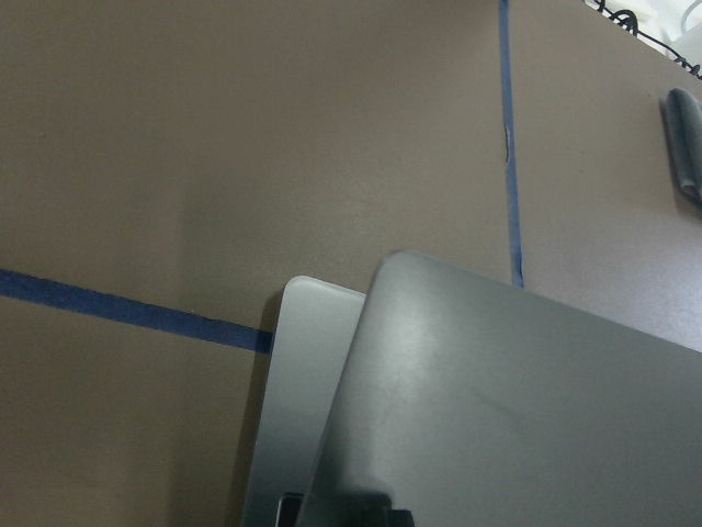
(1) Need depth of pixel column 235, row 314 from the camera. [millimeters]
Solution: 227 mm
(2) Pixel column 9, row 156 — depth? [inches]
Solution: 8 in
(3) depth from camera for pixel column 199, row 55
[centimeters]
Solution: 26 cm
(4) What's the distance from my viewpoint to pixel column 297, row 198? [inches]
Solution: 10 in
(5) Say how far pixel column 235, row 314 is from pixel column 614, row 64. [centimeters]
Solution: 45 cm
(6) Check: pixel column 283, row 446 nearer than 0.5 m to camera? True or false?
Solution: True
